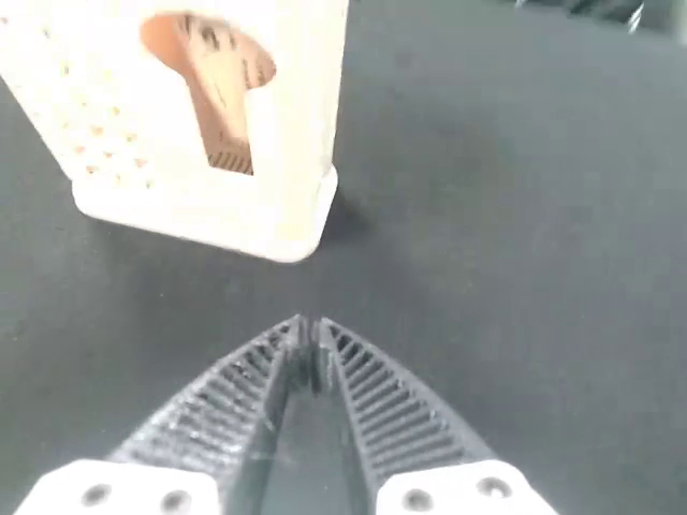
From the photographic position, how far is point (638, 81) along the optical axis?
0.356m

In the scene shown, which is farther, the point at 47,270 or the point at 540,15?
the point at 540,15

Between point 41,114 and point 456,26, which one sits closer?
point 41,114

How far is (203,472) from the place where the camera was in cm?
8.0

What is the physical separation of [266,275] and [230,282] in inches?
0.75

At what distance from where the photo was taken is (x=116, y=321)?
23.9 cm

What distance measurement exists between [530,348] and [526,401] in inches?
1.08

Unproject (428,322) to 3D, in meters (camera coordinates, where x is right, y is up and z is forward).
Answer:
(0.037, -0.033, 0.244)

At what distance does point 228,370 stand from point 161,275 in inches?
6.57

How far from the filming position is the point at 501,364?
9.26 inches

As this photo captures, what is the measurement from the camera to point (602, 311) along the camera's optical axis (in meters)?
0.255

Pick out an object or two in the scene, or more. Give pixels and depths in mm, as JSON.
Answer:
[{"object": "basket", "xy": [215, 129], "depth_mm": 217}]

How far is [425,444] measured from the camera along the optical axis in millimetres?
88

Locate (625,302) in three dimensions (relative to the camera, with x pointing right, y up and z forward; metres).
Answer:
(0.144, -0.024, 0.259)

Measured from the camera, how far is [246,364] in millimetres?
106

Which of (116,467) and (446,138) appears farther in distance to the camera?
(446,138)

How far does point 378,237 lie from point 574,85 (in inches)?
7.97

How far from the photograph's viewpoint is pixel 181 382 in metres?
0.225
